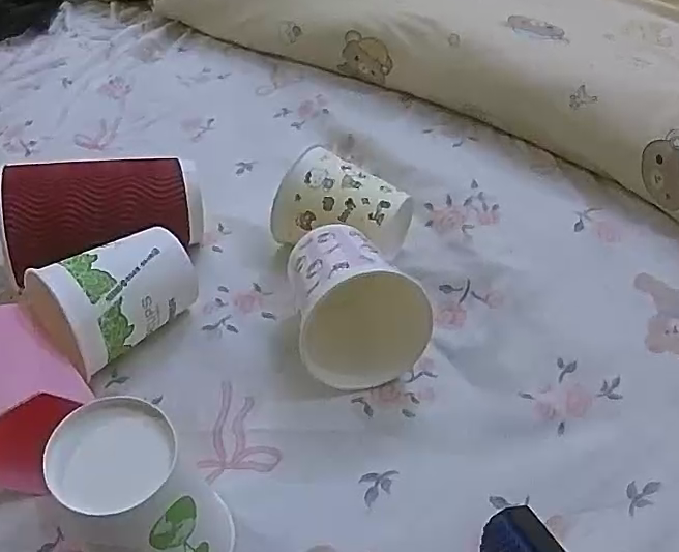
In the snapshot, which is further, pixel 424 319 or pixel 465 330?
pixel 465 330

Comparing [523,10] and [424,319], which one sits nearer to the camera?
[424,319]

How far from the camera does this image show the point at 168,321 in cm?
36.9

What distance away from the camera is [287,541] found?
267mm

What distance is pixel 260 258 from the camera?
16.34 inches

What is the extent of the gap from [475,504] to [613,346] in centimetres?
12.6

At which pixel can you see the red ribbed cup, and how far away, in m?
[94, 210], 0.370 m

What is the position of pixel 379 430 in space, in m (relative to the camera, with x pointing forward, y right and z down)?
(0.313, 0.021, 0.076)

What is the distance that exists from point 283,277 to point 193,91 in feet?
0.941

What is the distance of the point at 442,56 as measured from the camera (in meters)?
0.495

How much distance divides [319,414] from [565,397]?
0.429 feet

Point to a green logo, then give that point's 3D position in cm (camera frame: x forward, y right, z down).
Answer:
(175, 522), at (21.8, -5.9, 9.1)

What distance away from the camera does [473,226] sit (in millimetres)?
413

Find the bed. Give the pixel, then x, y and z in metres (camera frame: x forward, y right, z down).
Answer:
(612, 474), at (0.279, 0.135, 0.091)

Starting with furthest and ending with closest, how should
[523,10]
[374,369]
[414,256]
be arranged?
1. [523,10]
2. [414,256]
3. [374,369]

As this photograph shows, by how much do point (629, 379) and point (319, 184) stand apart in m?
0.211

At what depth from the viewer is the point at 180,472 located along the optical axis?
219mm

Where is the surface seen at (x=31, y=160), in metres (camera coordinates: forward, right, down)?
(0.512, -0.268, -0.108)

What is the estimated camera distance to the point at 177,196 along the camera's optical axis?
39.3cm

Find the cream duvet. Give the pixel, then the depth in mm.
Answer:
(663, 39), 504 mm

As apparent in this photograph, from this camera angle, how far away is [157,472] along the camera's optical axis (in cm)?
21.2
